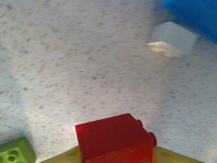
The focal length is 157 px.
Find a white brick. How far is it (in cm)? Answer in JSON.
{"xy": [172, 38], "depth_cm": 14.0}
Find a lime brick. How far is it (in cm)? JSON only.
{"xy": [7, 159], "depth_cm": 15.3}
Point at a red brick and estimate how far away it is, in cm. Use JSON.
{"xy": [113, 155], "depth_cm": 7.8}
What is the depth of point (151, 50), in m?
0.17
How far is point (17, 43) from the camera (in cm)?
14.6
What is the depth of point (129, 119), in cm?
10.5
